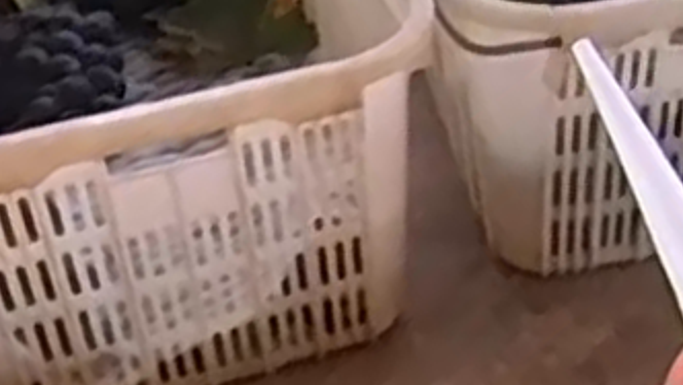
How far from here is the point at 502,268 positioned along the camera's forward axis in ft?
3.664

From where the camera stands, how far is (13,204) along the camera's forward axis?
88.0 centimetres

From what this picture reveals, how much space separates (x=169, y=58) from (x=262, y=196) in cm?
32.1

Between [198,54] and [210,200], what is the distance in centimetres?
31.2

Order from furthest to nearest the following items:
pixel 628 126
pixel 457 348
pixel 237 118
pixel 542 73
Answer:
pixel 457 348
pixel 542 73
pixel 237 118
pixel 628 126

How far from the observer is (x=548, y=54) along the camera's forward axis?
3.064 ft

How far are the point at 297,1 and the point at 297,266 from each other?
0.300 m

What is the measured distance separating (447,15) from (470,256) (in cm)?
26.3

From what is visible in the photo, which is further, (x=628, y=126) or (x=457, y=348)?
(x=457, y=348)

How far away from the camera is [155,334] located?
3.212ft

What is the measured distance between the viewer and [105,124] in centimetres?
83.9

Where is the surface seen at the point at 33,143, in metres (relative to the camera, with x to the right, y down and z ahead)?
(-0.183, -0.030, 0.826)

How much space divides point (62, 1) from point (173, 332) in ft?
1.249

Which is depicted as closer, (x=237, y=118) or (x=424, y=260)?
(x=237, y=118)

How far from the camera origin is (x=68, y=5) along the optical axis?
3.963ft

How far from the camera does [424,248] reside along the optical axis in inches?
43.84

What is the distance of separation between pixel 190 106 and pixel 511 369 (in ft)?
1.172

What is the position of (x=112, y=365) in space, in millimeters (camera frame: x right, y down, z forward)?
(-162, 123, 985)

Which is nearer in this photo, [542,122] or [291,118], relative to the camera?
[291,118]

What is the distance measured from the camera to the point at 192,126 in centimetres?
86.4

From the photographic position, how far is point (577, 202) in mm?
1062

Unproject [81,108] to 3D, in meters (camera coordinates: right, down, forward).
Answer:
(-0.214, -0.071, 1.136)

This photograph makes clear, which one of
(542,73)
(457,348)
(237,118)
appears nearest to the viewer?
(237,118)
